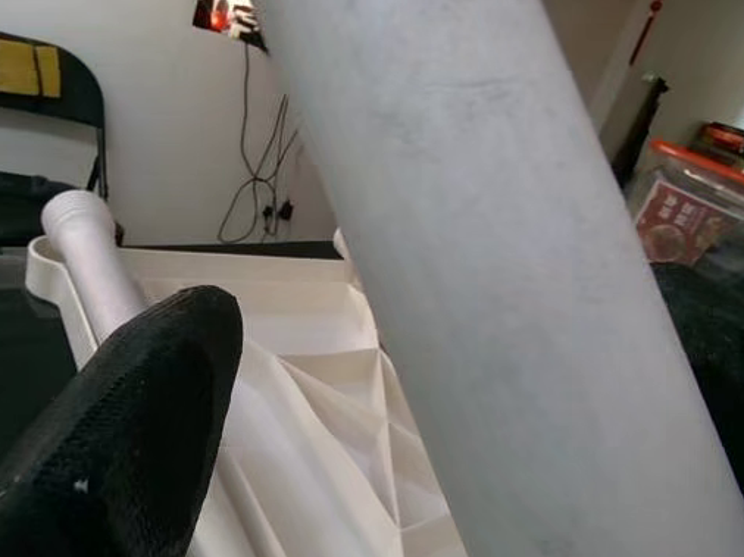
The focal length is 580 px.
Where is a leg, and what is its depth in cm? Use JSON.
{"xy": [472, 206], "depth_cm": 6.0}
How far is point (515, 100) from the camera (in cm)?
6.2
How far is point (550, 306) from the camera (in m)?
0.06
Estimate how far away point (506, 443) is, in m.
0.06
